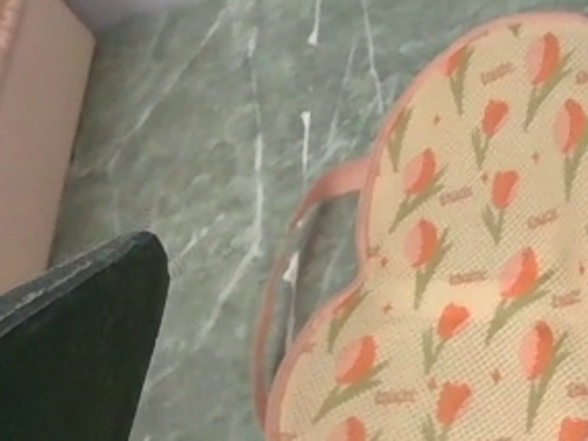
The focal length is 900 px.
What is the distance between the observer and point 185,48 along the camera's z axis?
761mm

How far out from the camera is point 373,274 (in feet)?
1.73

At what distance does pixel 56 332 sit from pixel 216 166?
1.837 feet

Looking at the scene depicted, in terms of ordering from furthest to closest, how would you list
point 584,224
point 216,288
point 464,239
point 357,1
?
point 357,1, point 216,288, point 464,239, point 584,224

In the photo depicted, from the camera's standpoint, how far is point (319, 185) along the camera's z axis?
0.59 m

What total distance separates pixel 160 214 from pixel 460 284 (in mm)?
274

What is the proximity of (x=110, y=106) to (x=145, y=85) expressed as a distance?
0.115 feet

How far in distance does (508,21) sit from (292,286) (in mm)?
215

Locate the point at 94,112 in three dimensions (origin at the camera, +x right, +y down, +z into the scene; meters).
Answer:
(-0.162, -0.092, 0.786)

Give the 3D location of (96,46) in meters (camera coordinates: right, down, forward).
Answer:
(-0.171, -0.156, 0.830)

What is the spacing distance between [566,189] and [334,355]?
15.8 cm

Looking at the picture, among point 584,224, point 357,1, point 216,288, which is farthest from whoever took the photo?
point 357,1

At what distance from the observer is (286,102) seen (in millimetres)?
665

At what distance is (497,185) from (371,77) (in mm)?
171

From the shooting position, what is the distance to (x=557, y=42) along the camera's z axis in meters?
0.47

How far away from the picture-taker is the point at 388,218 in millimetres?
537

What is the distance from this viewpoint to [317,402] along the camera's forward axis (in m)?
0.50

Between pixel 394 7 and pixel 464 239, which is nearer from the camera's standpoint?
pixel 464 239

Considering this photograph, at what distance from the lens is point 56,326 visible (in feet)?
0.39

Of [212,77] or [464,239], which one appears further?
[212,77]

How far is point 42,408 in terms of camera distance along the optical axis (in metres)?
0.12

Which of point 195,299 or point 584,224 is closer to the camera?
point 584,224

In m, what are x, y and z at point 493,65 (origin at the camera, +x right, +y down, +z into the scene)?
(0.115, -0.089, 0.503)
